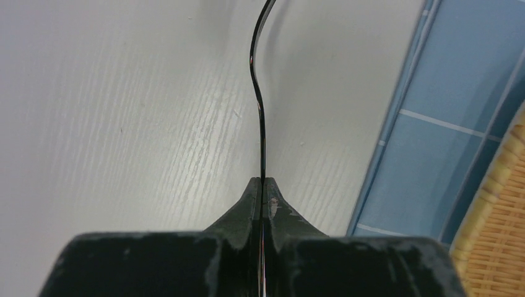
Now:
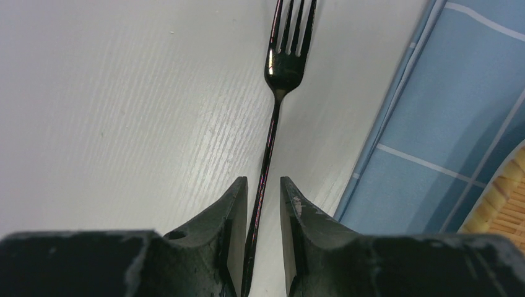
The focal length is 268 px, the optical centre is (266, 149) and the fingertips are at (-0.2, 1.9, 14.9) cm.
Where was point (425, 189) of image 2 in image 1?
[445, 147]
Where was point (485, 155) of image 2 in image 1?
[495, 110]
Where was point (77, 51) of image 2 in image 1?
[87, 45]
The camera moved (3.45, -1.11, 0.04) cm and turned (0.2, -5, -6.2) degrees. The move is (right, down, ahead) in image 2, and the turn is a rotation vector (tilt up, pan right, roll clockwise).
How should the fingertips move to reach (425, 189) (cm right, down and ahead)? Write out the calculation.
Match in image 1: (445, 147)
Lens distortion: small
Corrected for the turn = (445, 147) rotated by (-0.2, 5, 6.2) degrees = (480, 170)
Parallax in x = 480 - 425 = 55 px
Pixels from centre = 480 - 266 = 214 px
Depth = (focal length · move right - pixels from centre · move ahead) / parallax = (268 · 3.45 - 214 · 0.04) / 55 = (924.6 - 8.56) / 55 = 916.04 / 55 = 16.7 cm
Right of the camera = (x - centre x) · depth / focal length = (425 - 266) · 16.7 / 268 = 9.9 cm
Down from the camera = (y - centre y) · depth / focal length = (189 - 149) · 16.7 / 268 = 2.5 cm
Offset = (right, down, depth) - fingertips = (9.9, 2.5, 16.7) - (-0.2, 1.9, 14.9) = (10.1, 0.6, 1.8) cm
Would the fingertips close on that exact spot? no
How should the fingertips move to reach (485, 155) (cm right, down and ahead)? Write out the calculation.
Match in image 1: (495, 110)
Lens distortion: small
Corrected for the turn = (495, 110) rotated by (-0.2, 5, 6.2) degrees = (542, 136)
Parallax in x = 542 - 485 = 57 px
Pixels from centre = 542 - 266 = 276 px
Depth = (focal length · move right - pixels from centre · move ahead) / parallax = (268 · 3.45 - 276 · 0.04) / 57 = (924.6 - 11.04) / 57 = 913.56 / 57 = 16.0 cm
Right of the camera = (x - centre x) · depth / focal length = (485 - 266) · 16.0 / 268 = 13.1 cm
Down from the camera = (y - centre y) · depth / focal length = (155 - 149) · 16.0 / 268 = 0.4 cm
Offset = (right, down, depth) - fingertips = (13.1, 0.4, 16.0) - (-0.2, 1.9, 14.9) = (13.3, -1.5, 1.1) cm
Would the fingertips close on that exact spot? no
